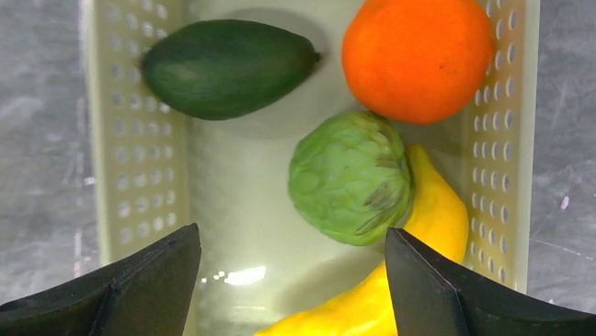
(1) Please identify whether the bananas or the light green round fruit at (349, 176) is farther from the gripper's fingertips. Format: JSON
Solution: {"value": "bananas"}
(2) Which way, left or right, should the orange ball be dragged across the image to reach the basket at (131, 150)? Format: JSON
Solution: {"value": "left"}
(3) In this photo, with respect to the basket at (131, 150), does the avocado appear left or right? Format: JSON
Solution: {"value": "right"}
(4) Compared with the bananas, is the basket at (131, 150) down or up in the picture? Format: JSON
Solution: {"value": "up"}
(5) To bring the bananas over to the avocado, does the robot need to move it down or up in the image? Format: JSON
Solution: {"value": "up"}
